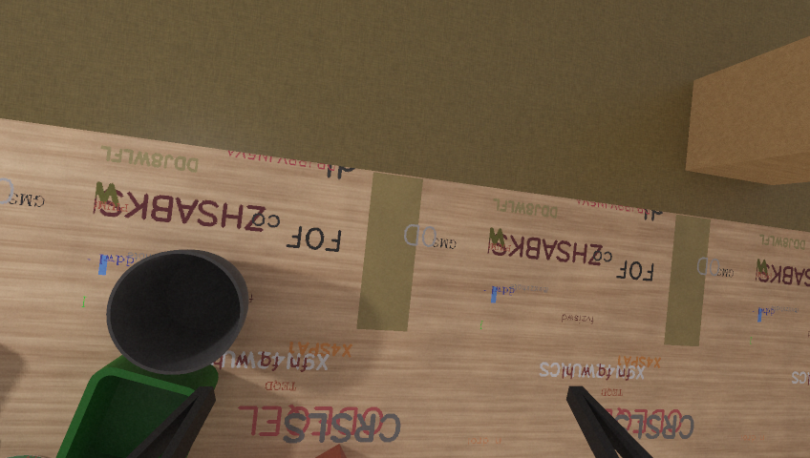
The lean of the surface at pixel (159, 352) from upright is 5°.
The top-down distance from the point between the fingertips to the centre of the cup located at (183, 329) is 125 mm.
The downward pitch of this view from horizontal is 77°.
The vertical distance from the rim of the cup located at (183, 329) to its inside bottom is 78 mm.
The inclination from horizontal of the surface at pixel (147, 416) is 0°.
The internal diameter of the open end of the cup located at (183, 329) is 89 mm.
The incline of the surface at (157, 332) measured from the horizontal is 79°.
